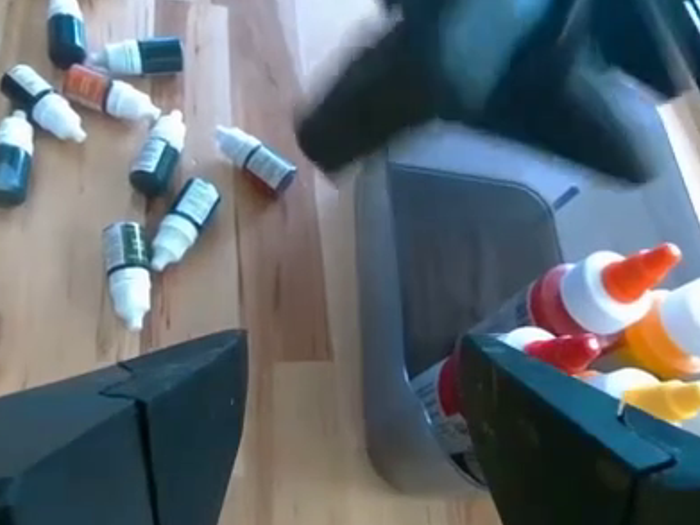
Operator: Along the line the hand is pointing, how far ahead of the fingertips does the round bottles at (x=636, y=335) lie?
A: 15.8cm B: 8.1cm C: 30.9cm
Robot: B
Operator: Estimate how far the round bottles at (x=636, y=335) sits to the left or right of the gripper tips.
A: left by 10.3cm B: right by 10.3cm
Robot: B
